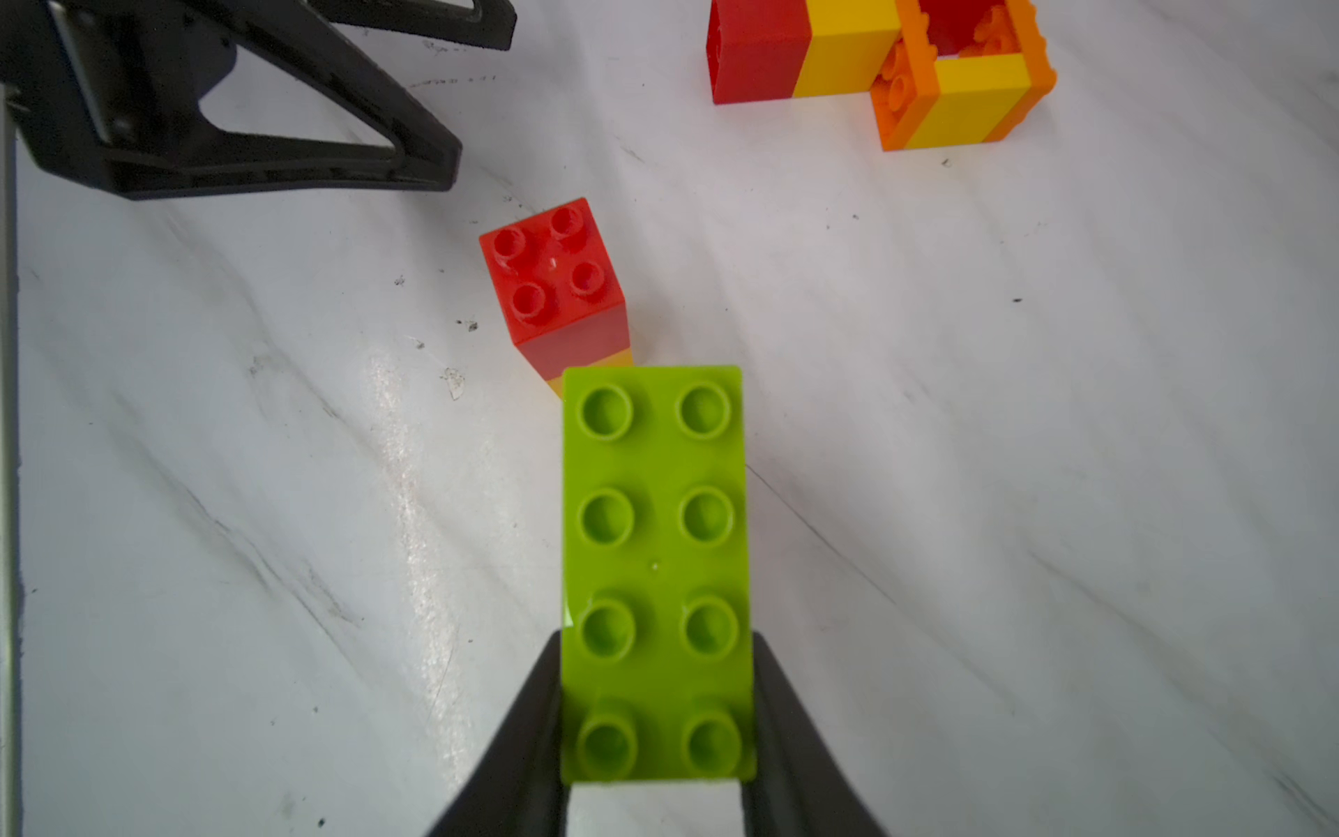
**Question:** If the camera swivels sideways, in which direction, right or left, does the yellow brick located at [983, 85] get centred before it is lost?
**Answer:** Right

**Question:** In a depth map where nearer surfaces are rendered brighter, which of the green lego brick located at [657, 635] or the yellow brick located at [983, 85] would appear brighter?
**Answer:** The green lego brick

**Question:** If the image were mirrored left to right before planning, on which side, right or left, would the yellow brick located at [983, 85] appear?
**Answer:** Left

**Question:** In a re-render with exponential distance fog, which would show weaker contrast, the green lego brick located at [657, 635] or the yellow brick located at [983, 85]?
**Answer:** The yellow brick

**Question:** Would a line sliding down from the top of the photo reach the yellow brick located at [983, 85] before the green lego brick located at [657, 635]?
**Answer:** Yes

